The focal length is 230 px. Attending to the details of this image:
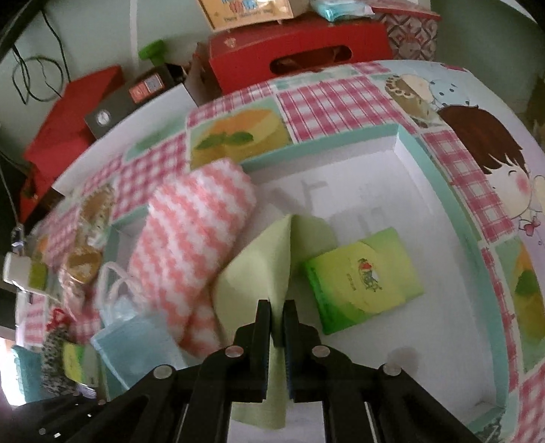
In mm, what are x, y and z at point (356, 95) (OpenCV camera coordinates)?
(97, -149, 227)

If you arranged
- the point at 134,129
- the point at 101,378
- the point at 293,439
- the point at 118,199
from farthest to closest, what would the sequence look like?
the point at 134,129
the point at 118,199
the point at 101,378
the point at 293,439

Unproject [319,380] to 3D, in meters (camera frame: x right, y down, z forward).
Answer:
(0.015, 0.050, 0.059)

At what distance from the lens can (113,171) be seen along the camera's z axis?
294mm

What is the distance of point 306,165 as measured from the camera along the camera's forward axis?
0.187 m

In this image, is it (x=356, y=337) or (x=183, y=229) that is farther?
(x=183, y=229)

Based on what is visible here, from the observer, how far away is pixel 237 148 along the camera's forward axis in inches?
9.11

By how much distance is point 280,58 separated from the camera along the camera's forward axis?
1.052 feet

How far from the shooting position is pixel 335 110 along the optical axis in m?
0.223

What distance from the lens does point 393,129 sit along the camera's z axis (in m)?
0.164

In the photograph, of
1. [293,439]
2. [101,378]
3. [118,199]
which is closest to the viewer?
[293,439]

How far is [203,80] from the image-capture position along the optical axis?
15.36 inches

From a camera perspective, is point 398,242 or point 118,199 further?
point 118,199

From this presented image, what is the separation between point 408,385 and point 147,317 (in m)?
0.143

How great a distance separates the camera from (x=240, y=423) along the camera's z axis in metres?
0.113

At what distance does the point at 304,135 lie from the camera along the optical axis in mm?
216

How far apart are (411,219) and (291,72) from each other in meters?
0.324

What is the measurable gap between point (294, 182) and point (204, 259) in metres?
0.097

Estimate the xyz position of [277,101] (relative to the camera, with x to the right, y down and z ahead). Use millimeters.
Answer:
(5, -145, 251)

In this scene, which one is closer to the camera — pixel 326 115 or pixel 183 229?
pixel 183 229

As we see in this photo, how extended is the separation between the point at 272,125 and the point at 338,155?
0.291 ft

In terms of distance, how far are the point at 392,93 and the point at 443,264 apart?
0.204 m

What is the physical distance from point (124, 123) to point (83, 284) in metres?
0.273
